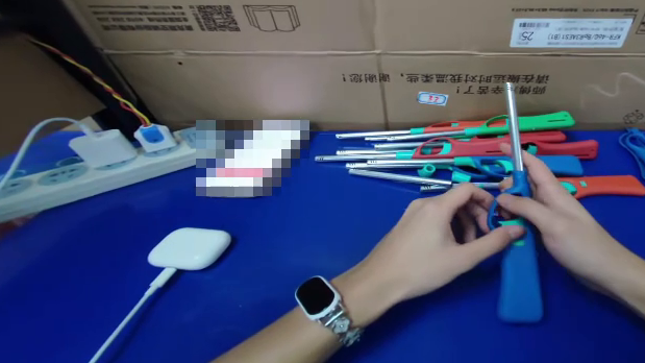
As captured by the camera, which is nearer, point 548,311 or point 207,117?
point 548,311

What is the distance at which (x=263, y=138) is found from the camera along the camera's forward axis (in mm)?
480

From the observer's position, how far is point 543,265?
0.267 m

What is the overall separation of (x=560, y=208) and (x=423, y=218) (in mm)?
105

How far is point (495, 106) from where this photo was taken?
42.4 cm

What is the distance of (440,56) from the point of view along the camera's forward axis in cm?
37.6

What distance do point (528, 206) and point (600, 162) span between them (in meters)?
0.247

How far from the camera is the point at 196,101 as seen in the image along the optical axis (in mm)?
555

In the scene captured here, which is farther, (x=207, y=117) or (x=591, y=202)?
(x=207, y=117)

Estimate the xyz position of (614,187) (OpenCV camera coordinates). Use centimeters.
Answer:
(32.8, 2.2, 32.5)

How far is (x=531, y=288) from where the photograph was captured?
0.268 metres

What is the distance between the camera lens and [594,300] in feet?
0.860

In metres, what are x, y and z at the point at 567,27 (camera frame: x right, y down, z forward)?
(0.275, -0.229, 0.287)

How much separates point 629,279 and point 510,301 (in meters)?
0.095

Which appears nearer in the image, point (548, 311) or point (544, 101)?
point (548, 311)

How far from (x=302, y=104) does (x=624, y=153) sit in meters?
0.474

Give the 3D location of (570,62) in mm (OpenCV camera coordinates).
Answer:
(306, -190, 330)

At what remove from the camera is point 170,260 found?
1.297ft

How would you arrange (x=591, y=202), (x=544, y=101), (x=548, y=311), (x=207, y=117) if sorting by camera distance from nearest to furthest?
1. (x=548, y=311)
2. (x=591, y=202)
3. (x=544, y=101)
4. (x=207, y=117)

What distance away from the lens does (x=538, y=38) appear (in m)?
0.310

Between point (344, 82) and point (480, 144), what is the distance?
0.715ft

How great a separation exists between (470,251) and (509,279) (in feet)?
0.167

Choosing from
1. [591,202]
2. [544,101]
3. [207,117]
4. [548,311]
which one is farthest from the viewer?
[207,117]
